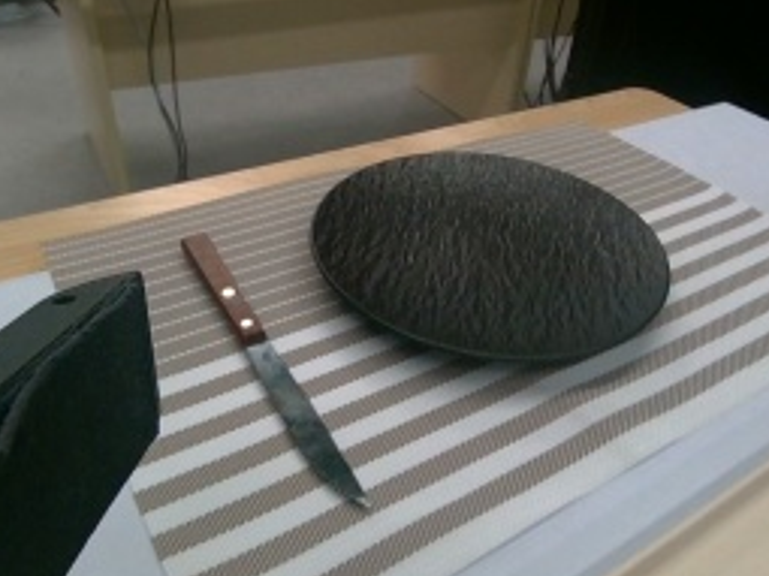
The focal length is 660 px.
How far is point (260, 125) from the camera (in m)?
2.033
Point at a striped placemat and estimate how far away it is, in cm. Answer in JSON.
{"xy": [481, 441], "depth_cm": 29.3}
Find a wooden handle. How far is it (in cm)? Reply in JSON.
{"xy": [200, 248], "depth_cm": 37.7}
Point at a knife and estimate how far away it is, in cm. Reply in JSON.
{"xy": [306, 429], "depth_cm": 28.7}
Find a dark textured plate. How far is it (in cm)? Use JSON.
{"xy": [481, 248], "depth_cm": 40.1}
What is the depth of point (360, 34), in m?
1.716
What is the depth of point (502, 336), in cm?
32.8
